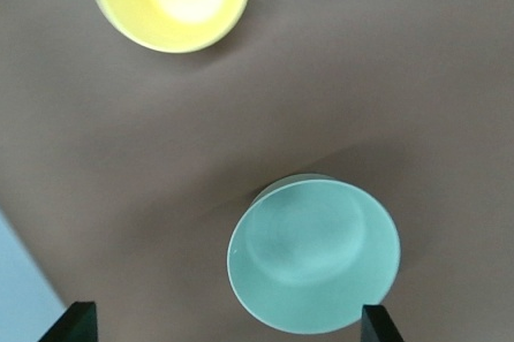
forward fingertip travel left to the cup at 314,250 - 18.0 cm
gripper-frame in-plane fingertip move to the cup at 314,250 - 5.2 cm to the right, then 3.7 cm down
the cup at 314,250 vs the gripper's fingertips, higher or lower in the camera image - higher
